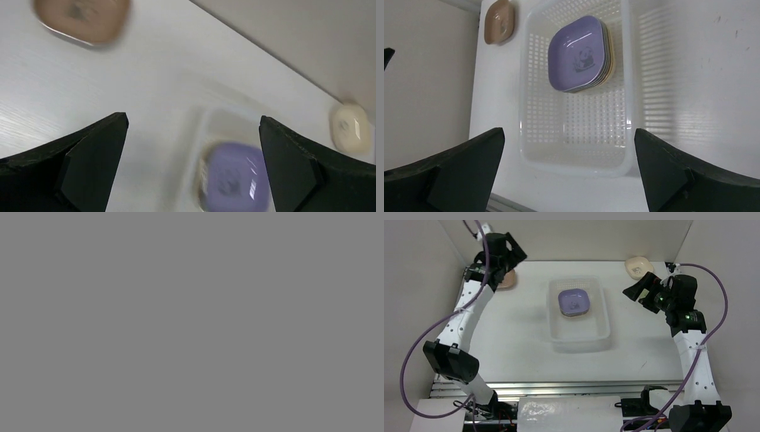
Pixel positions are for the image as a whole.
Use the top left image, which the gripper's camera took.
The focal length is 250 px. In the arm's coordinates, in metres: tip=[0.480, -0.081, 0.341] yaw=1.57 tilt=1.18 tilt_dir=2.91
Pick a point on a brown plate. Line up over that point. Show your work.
Brown plate: at (83, 0)
Going straight down, the gripper lands at: (107, 140)
Gap right in the picture ~ -0.067 m
Gap up in the picture ~ 0.248 m
Picture right, in the arm's axes = (cos(yaw), sin(yaw)) = (cos(1.57), sin(1.57)) = (0.001, 1.000)
Picture up, in the arm's axes = (-sin(yaw), cos(yaw)) = (-1.000, 0.001)
Move = gap right * picture right + gap up * picture up = -0.067 * (0.001, 1.000) + 0.248 * (-1.000, 0.001) = (-0.248, -0.067) m
Goal = tip + move = (0.480, -0.081) + (-0.248, -0.067) = (0.232, -0.148) m
Length of the move = sqrt((-0.248)**2 + (-0.067)**2) = 0.257 m
Lined up already (within 0.02 m)? 0.257 >= 0.02, so no
